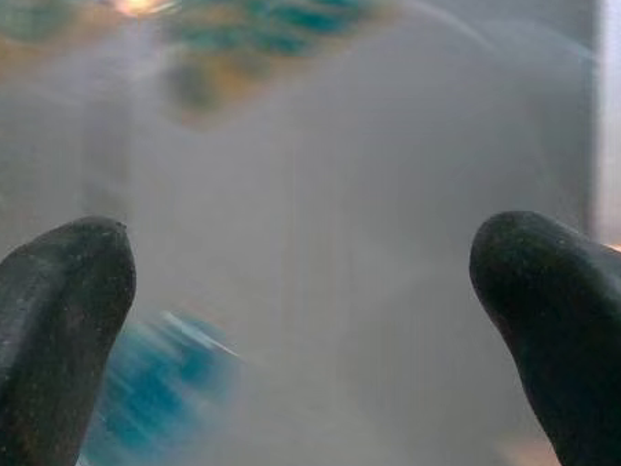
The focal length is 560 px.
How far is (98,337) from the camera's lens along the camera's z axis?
8.5cm

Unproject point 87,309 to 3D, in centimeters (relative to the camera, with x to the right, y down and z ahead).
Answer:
(-3.2, 1.1, 7.8)

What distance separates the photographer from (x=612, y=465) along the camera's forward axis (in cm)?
7.2

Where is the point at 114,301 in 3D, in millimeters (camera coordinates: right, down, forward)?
(-34, 12, 94)

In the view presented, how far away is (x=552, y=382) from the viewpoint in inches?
3.33

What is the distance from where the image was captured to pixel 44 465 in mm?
68

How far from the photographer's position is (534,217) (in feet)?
0.317

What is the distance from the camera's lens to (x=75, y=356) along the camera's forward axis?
0.241 feet

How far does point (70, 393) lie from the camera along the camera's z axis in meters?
0.073

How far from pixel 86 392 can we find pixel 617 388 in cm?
7.2

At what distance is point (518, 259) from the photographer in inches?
3.60

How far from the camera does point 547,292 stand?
84 millimetres

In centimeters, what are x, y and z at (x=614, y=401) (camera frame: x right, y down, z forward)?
(3.7, 2.0, 7.1)

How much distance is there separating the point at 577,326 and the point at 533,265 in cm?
1.3
